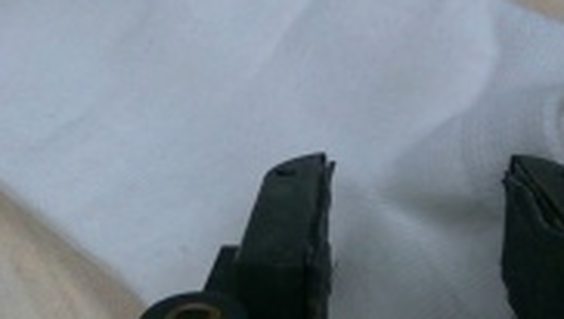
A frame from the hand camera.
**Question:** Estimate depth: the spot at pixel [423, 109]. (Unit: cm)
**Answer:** 11.2

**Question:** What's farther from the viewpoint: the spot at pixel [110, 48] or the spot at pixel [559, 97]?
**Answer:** spot at pixel [110, 48]

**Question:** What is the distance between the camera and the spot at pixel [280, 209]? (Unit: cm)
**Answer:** 8.3

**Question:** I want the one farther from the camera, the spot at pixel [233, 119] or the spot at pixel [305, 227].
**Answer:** spot at pixel [233, 119]

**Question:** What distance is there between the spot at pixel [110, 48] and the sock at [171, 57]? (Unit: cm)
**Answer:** 1.3

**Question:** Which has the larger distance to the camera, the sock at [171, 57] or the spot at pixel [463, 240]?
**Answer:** sock at [171, 57]

